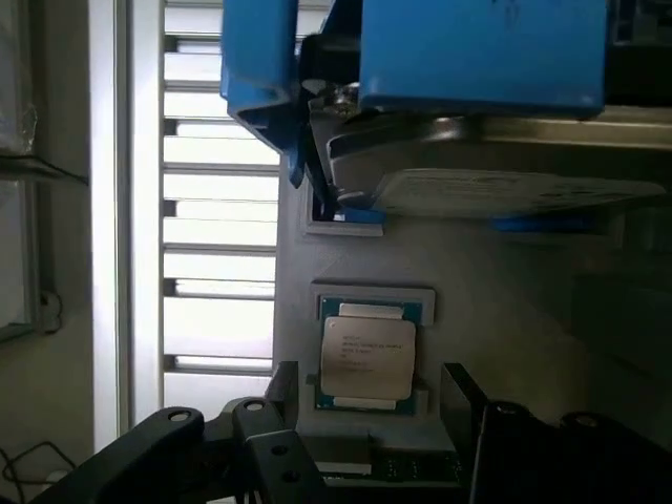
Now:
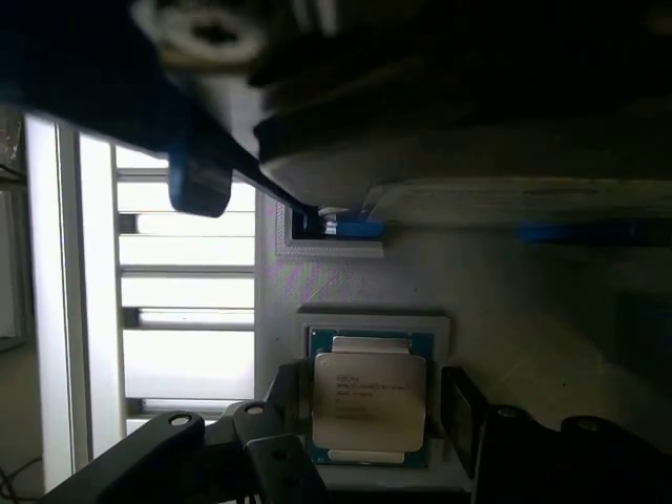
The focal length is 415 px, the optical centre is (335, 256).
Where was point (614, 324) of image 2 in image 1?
[571, 301]
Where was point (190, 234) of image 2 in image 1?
[223, 218]
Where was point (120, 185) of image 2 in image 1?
[165, 176]
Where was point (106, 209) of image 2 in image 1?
[153, 196]
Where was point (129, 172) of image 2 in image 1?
[173, 166]
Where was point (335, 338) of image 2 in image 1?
[342, 305]
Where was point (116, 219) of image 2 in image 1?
[161, 205]
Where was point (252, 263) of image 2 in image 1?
[274, 243]
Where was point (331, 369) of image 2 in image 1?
[338, 330]
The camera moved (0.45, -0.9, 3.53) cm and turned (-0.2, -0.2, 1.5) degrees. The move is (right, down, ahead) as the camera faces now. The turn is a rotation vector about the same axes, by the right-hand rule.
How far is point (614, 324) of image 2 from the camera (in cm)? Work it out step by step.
In image 1: (571, 301)
Lens distortion: small
Corrected for the turn = (571, 301) rotated by (0.2, 0.2, -1.5) degrees = (574, 293)
Shift in x = 574 - 614 = -40 px
Pixels from centre = 574 - 335 = 239 px
Depth = (focal length * move right - pixels from centre * move ahead) / shift = (415 * 0.45 - 239 * 3.53) / (-40) = (186.75 - 843.67) / (-40) = -656.92 / (-40) = 16.4 cm
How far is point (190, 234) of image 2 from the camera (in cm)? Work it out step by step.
In image 1: (223, 218)
Lens distortion: small
Corrected for the turn = (223, 218) rotated by (0.2, 0.2, -1.5) degrees = (224, 219)
Shift in x = 224 - 190 = 34 px
Pixels from centre = 224 - 335 = -111 px
Depth = (focal length * move right - pixels from centre * move ahead) / shift = (415 * 0.45 - (-111) * 3.53) / 34 = (186.75 - (-391.83)) / 34 = 578.58 / 34 = 17.0 cm
